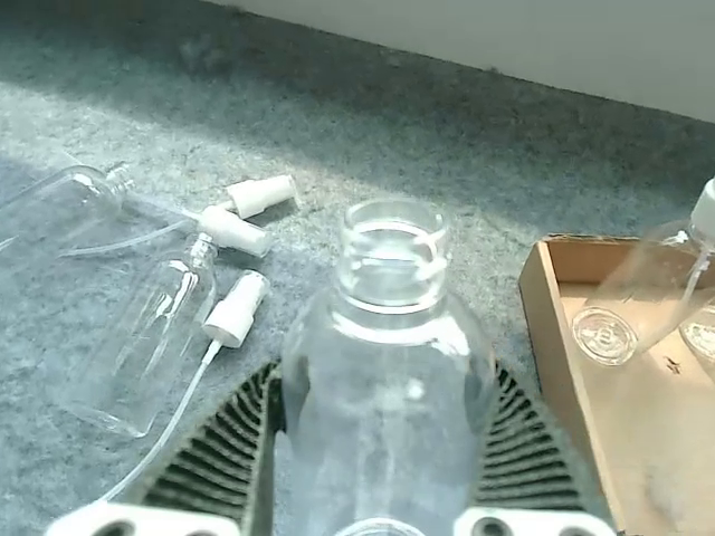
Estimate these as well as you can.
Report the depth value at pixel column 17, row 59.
About 407 mm.
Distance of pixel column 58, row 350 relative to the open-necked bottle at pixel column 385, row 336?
About 243 mm.
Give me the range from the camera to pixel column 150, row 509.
About 73 mm.
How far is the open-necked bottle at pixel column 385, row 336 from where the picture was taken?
About 105 mm.
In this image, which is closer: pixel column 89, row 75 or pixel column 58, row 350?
Pixel column 58, row 350.
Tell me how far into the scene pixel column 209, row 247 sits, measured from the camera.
About 292 mm.
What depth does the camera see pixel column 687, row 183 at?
About 383 mm.
